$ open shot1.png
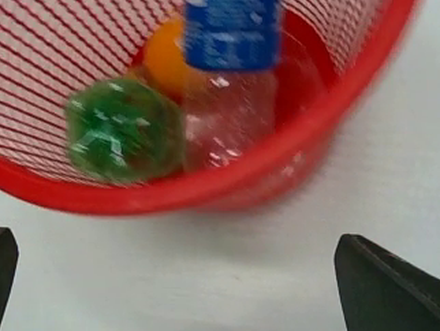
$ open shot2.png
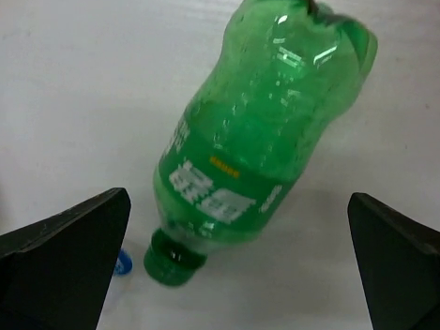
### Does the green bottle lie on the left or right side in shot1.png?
left

